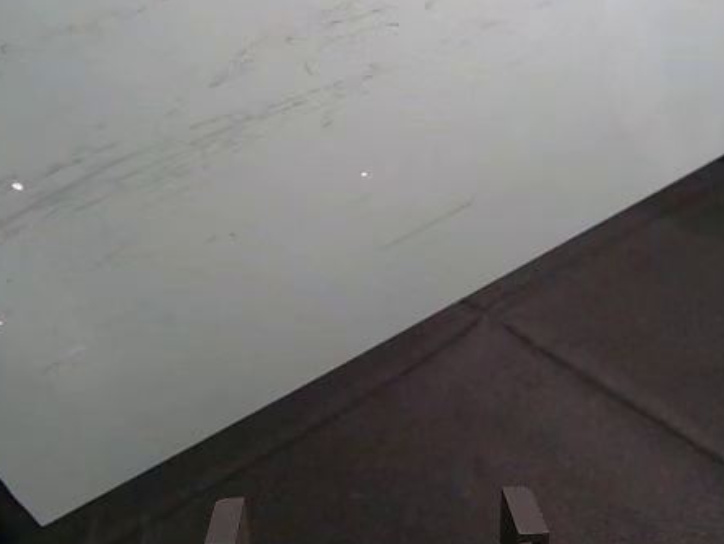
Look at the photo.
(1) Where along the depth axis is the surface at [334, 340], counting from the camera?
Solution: 760 millimeters
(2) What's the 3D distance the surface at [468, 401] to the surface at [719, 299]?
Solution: 187 millimeters
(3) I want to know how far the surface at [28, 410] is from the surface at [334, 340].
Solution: 337 millimeters
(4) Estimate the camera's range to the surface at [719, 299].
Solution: 445 millimeters
